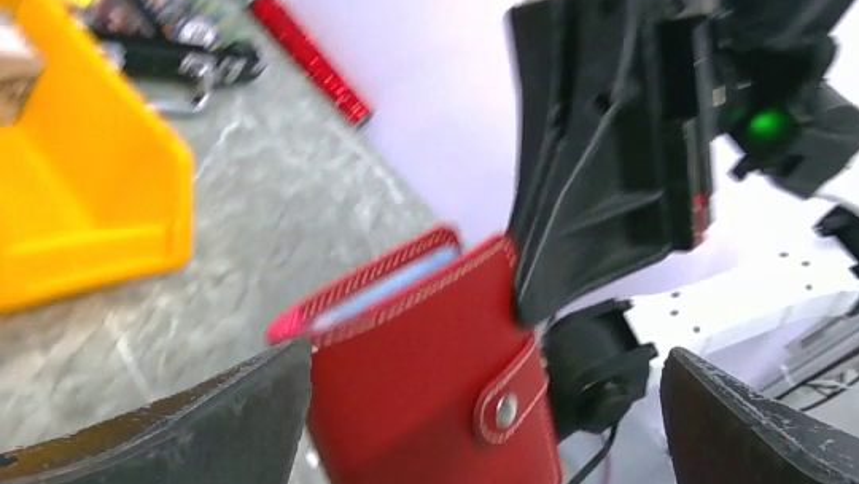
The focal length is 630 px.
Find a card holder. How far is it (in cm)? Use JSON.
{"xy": [430, 419], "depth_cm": 17.9}
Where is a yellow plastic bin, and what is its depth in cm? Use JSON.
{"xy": [97, 199], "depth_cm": 36.8}
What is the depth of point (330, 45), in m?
0.767
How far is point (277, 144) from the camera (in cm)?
59.6
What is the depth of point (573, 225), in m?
0.210
